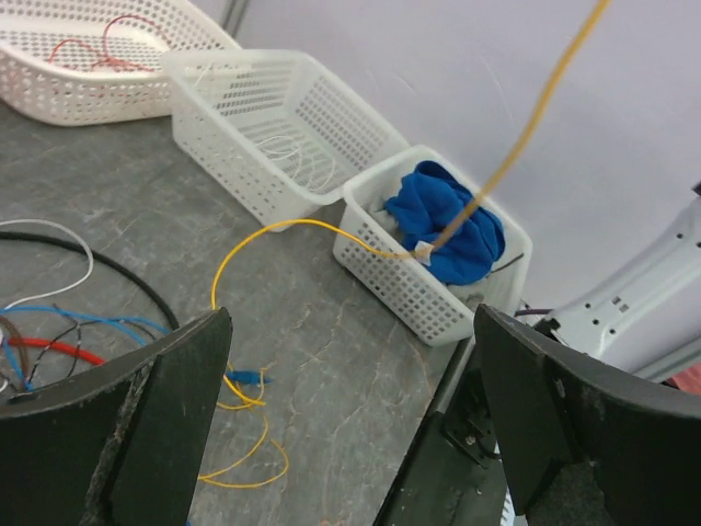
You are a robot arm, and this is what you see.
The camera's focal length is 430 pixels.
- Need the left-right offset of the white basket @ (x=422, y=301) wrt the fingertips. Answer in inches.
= 3.2 to the right
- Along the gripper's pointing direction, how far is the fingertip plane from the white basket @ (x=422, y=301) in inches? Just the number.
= 8.7
